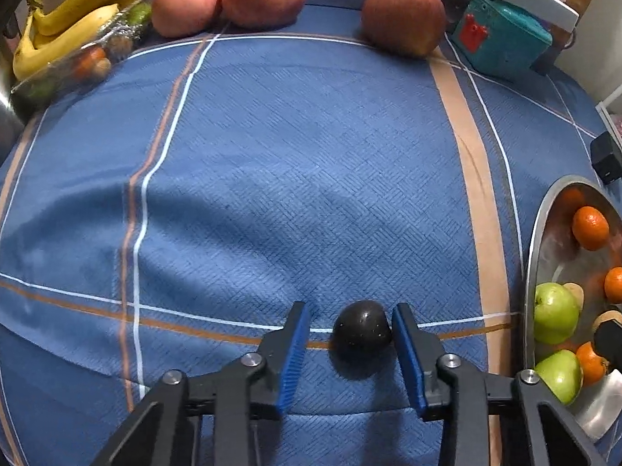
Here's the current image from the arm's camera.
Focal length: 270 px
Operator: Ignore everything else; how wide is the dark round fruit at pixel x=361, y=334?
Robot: 2.7 cm wide.
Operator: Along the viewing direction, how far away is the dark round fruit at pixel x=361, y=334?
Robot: Its depth is about 11.1 cm.
